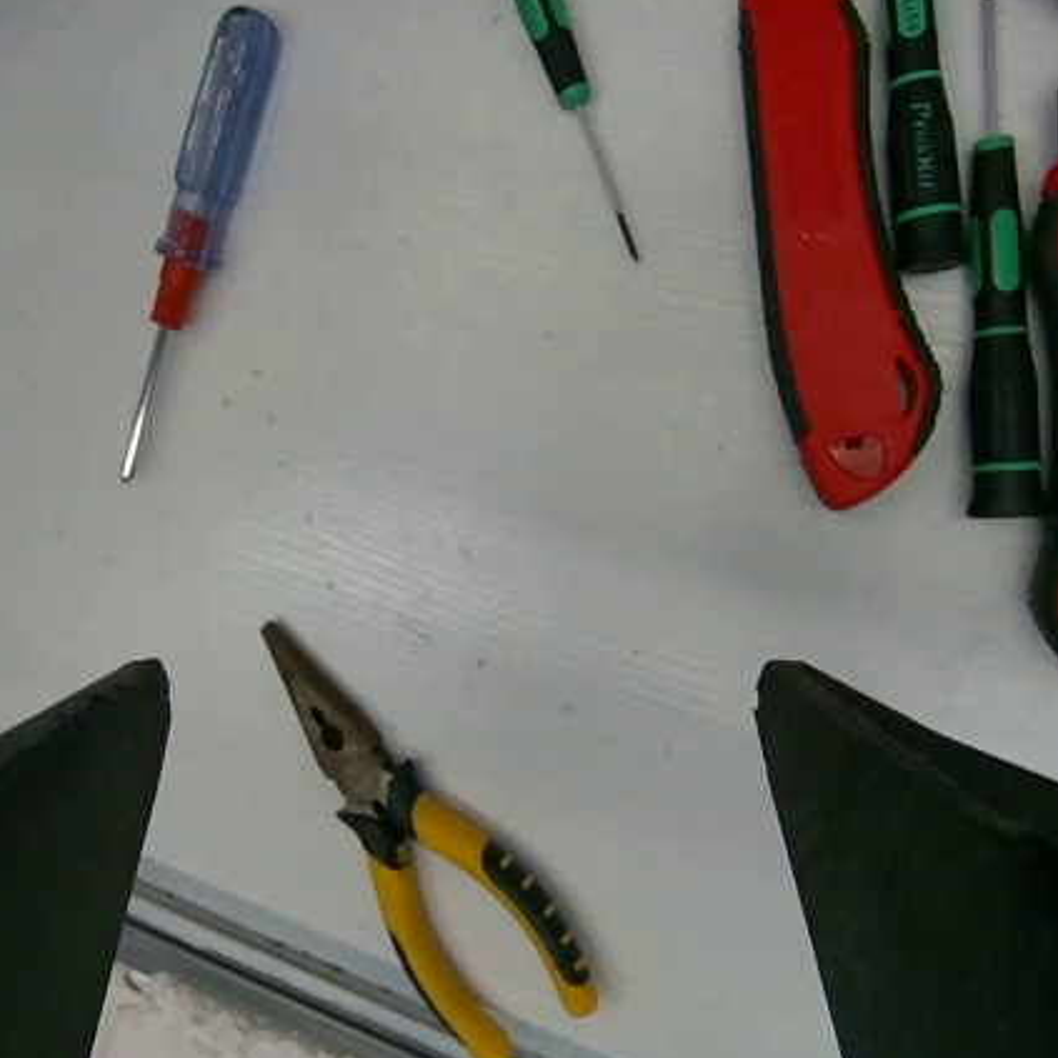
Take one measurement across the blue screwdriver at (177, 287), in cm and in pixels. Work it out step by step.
Real size ≈ 15.9 cm
Edges: (124, 478), (255, 11)
Size in the image = √((255 - 124)² + (478 - 11)²) = 485 px
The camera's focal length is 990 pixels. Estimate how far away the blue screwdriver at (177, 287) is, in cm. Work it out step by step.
Distance from the camera = focal length · real size / size in the image = 990 · 15.9 / 485 = 32.5 cm
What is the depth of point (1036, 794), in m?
0.09
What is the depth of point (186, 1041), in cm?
36.0
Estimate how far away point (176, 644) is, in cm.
35.1
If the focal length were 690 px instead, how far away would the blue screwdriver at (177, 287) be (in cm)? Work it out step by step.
Distance from the camera = focal length · real size / size in the image = 690 · 15.9 / 485 = 22.6 cm
